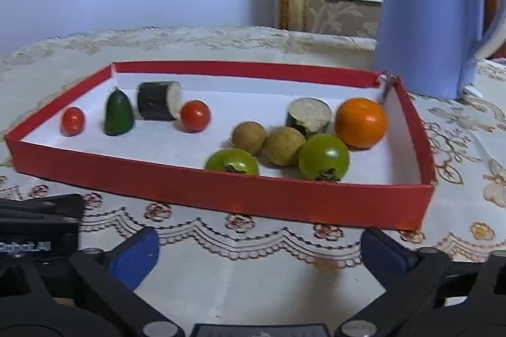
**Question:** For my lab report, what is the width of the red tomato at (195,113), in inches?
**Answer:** 1.0

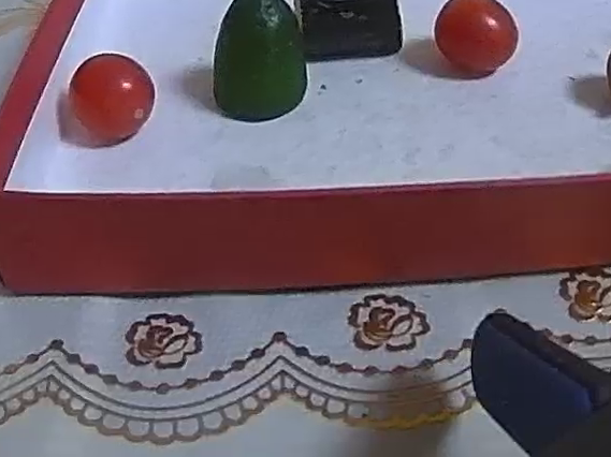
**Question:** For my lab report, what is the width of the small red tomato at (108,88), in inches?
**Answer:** 1.0

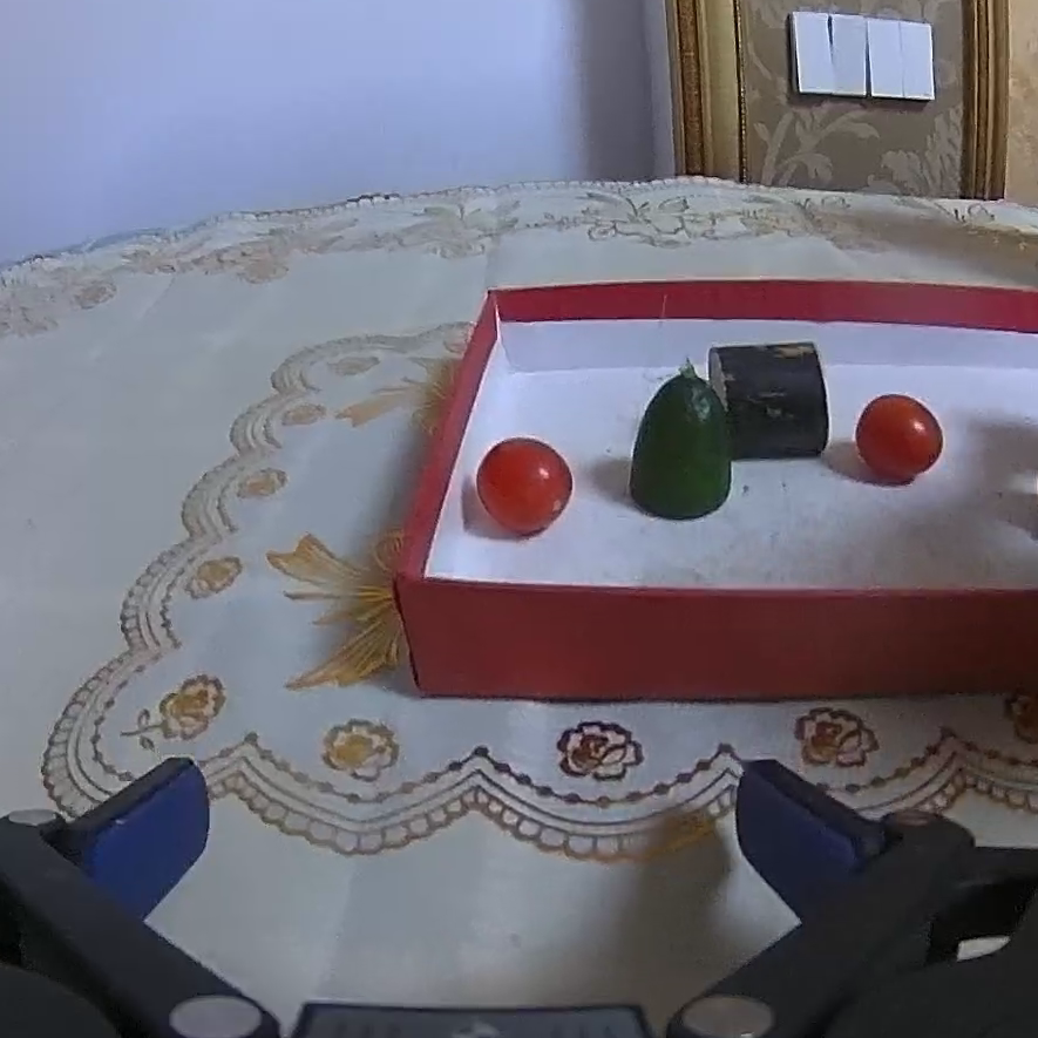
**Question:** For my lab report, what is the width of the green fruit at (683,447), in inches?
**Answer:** 1.1

